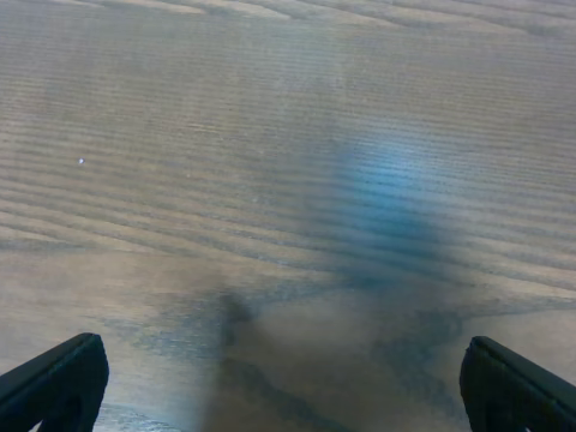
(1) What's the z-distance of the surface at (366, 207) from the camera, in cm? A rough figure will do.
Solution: That's 20 centimeters.
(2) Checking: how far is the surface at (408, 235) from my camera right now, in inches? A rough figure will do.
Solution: 8 inches, roughly.
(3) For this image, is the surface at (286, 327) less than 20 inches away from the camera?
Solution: Yes.
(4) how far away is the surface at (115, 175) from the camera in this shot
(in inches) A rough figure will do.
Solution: 8 inches.
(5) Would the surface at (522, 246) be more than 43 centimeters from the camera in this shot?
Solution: No.
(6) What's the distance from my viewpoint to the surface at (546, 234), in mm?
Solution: Roughly 195 millimeters from the viewpoint.
